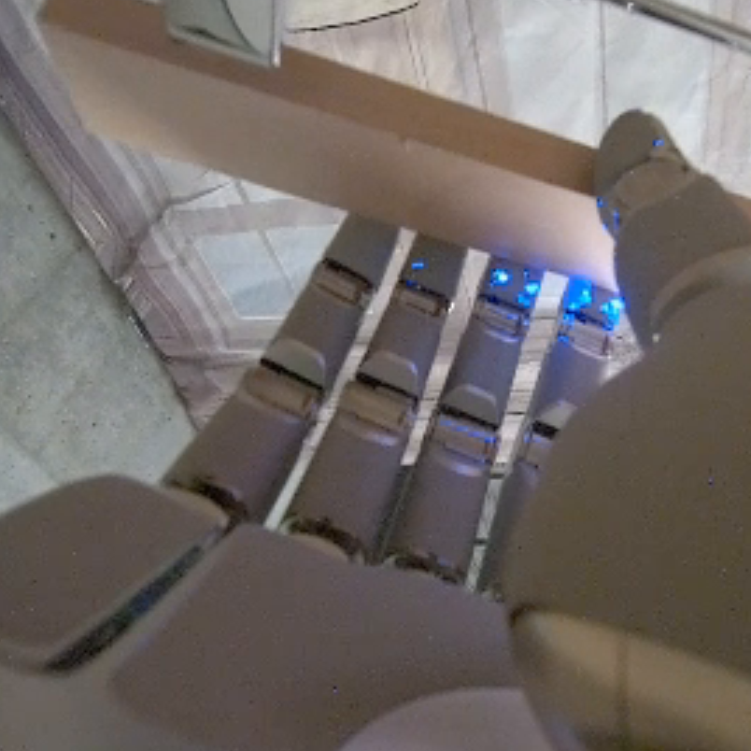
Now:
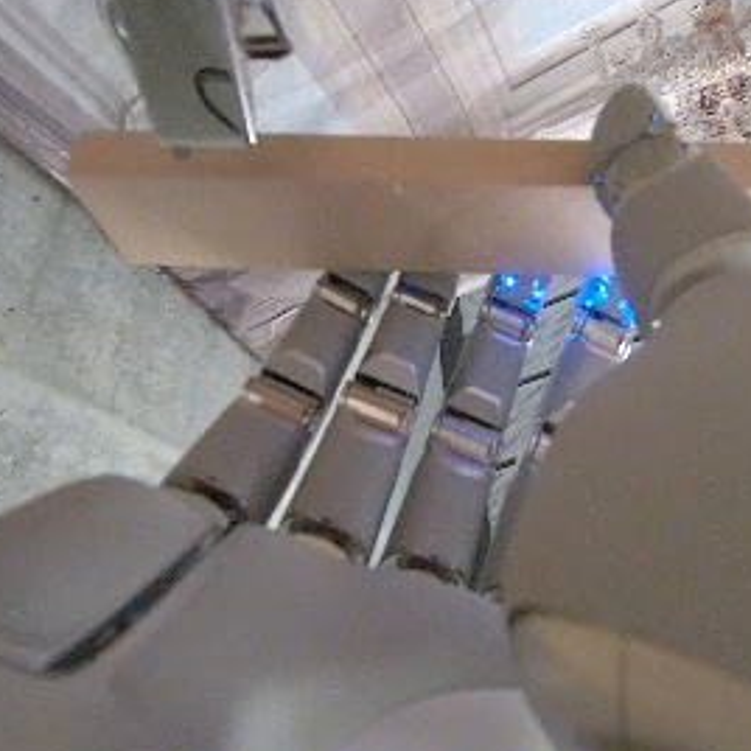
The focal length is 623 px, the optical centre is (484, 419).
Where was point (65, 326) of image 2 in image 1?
[27, 362]
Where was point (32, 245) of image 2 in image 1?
[28, 277]
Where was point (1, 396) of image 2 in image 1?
out of view
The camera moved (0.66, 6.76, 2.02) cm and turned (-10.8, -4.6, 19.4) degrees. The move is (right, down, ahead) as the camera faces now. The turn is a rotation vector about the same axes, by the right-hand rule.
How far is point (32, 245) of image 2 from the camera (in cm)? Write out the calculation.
In image 1: (28, 277)
Lens distortion: small, but non-square pixels can throw off triangulation
Depth by eye ≈ 65.9 cm
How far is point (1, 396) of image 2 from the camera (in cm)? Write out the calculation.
In image 1: out of view, so can't triangulate
Depth by eye ≈ 58.5 cm
